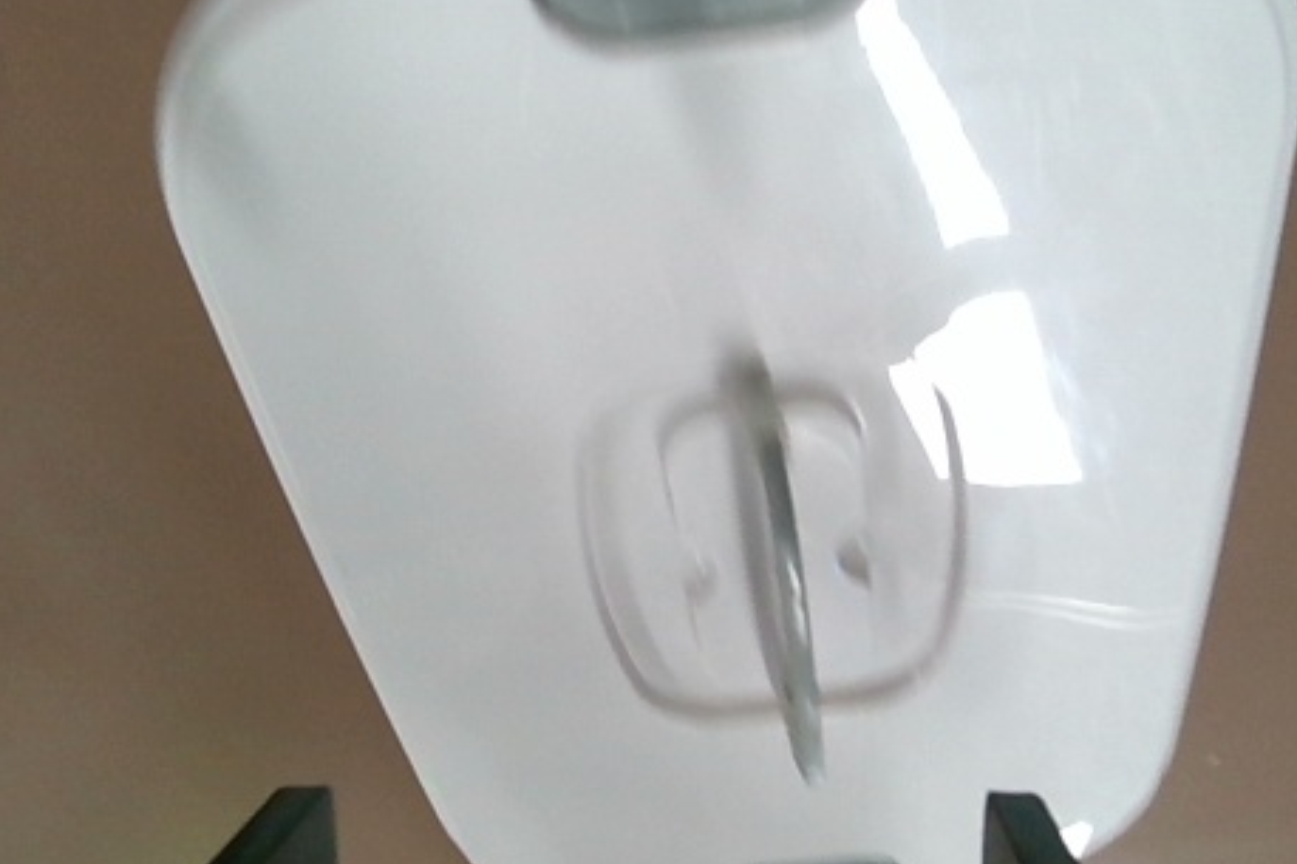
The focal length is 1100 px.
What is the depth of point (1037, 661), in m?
0.315
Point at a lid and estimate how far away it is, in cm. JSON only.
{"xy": [465, 199], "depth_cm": 22.1}
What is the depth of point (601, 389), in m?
0.251
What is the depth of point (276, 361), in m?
0.243
